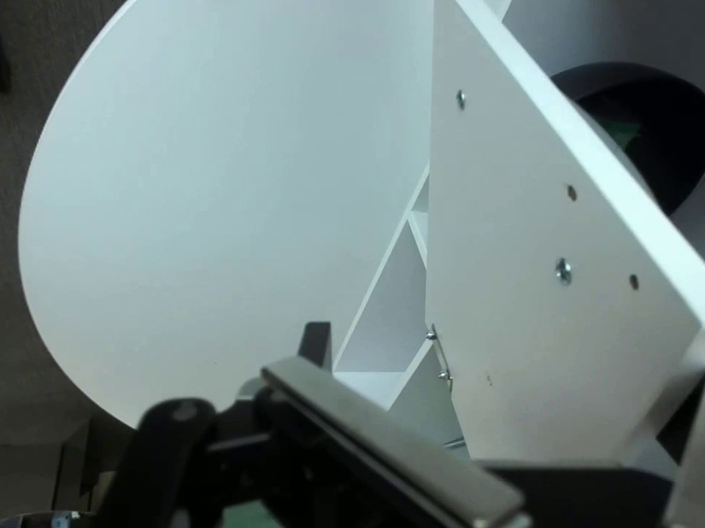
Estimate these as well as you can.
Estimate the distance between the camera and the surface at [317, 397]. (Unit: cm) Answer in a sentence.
Along the camera's viewing axis, the surface at [317, 397] is 11cm out.
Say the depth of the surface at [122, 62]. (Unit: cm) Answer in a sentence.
From where the picture was taken, the surface at [122, 62] is about 41cm away.
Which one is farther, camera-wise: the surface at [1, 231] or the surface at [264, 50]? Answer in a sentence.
As for the surface at [1, 231] and the surface at [264, 50], the farther away is the surface at [1, 231].
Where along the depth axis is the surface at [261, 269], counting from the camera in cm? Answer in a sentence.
Judging by eye, the surface at [261, 269] is 59cm from the camera.
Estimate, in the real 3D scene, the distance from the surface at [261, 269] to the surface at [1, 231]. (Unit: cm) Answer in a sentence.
The Euclidean distance from the surface at [261, 269] to the surface at [1, 231] measures 115cm.
